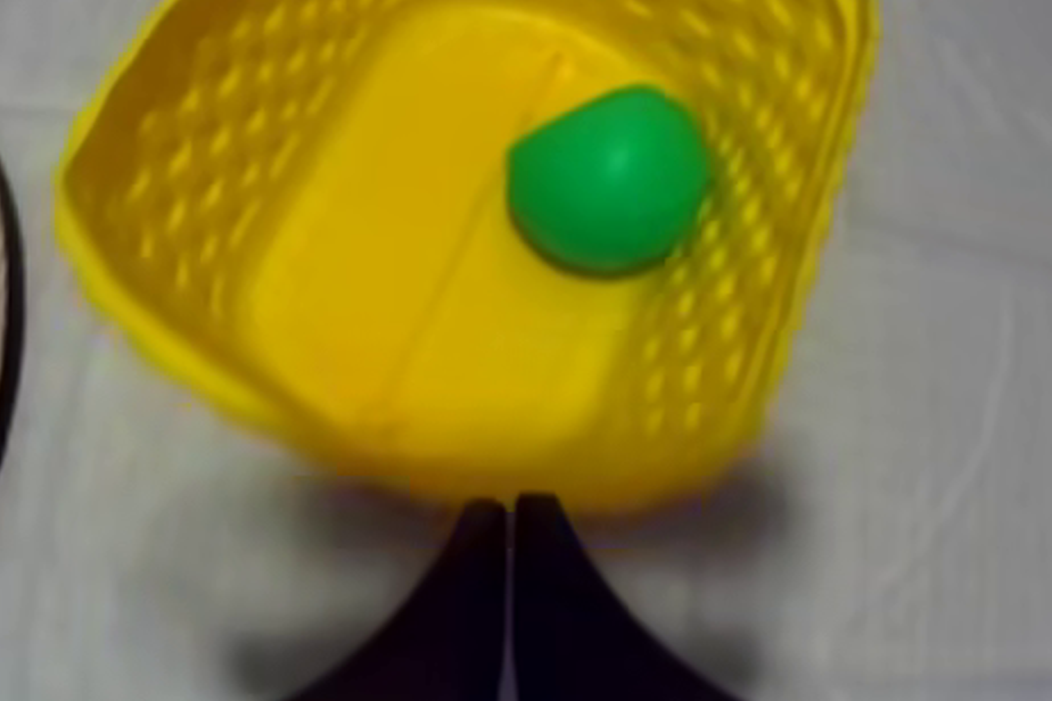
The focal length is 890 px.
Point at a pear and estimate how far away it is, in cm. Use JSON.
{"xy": [609, 178], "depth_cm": 26.2}
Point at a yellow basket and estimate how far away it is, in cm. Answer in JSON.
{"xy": [165, 124], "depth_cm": 23.1}
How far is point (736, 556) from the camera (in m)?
0.288
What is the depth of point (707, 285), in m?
0.268
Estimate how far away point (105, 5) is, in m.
0.328
